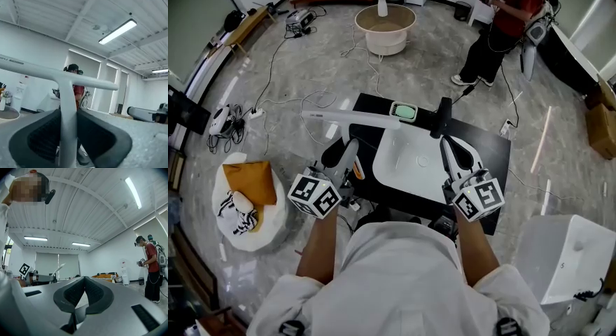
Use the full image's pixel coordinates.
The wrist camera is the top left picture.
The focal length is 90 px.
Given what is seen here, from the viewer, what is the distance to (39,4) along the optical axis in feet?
5.004

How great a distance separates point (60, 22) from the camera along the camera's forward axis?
220.9 cm

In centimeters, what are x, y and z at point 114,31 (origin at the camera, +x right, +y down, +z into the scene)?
(75.1, -117.0, 184.0)

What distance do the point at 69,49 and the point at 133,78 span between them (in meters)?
3.873

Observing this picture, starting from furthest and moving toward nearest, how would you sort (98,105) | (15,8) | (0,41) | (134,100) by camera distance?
(134,100), (98,105), (0,41), (15,8)

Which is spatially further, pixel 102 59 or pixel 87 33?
pixel 102 59

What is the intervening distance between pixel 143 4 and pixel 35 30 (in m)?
3.142

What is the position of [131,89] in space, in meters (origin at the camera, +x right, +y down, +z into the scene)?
(2.554, 0.337, 4.834)

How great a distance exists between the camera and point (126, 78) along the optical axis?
190.13 inches

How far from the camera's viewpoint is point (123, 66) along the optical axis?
459.8 cm

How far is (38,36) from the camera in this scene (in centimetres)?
270.0

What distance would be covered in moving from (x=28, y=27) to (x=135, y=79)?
577.8 centimetres

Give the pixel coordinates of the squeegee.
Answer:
(65, 94)

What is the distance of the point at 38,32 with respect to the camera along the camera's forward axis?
8.239 feet

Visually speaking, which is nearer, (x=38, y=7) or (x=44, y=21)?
(x=38, y=7)

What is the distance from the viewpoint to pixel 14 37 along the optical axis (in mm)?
2297

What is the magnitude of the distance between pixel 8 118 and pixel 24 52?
233.5cm

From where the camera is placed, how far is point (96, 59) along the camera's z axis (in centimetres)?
392.5
